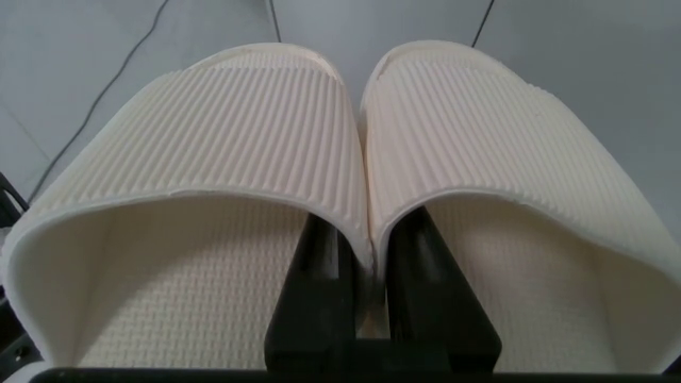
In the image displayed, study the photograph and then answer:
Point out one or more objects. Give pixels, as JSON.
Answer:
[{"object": "white slippers", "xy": [255, 138]}]

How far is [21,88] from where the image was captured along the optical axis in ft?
2.811
